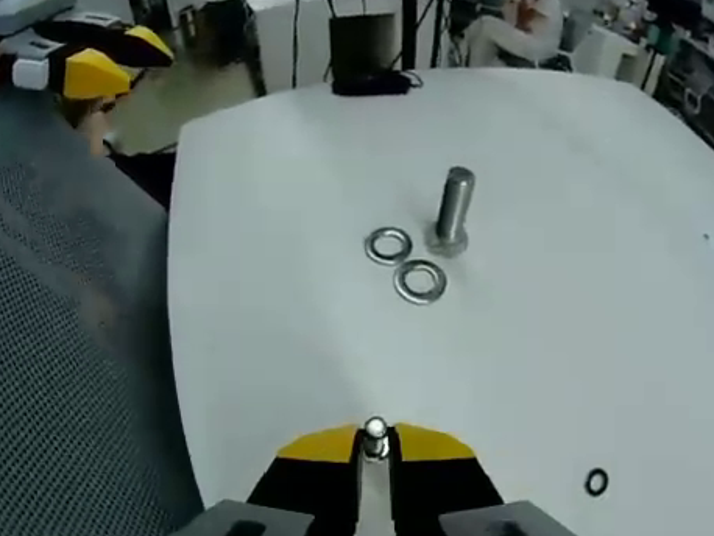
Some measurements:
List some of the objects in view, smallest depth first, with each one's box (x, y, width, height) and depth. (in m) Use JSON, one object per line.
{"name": "silver metal washer", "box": [394, 260, 53, 45], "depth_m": 0.233}
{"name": "large silver bolt", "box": [426, 167, 49, 90], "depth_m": 0.234}
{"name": "silver metal washer", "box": [365, 227, 48, 38], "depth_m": 0.255}

